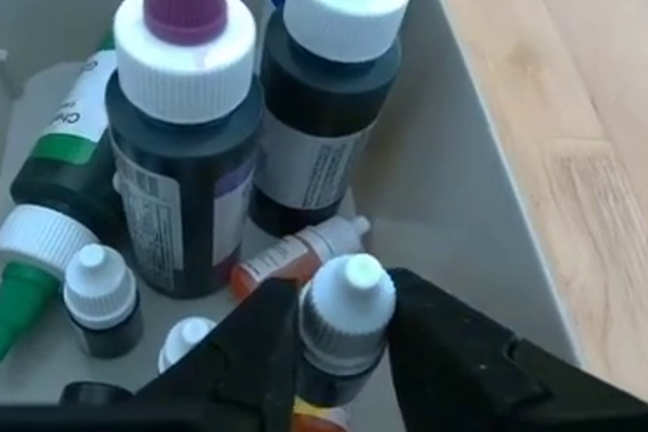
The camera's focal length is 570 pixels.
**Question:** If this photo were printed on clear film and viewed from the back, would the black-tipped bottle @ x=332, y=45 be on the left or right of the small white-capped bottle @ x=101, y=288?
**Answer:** Left

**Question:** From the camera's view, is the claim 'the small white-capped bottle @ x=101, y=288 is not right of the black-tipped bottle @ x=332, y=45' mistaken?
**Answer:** No

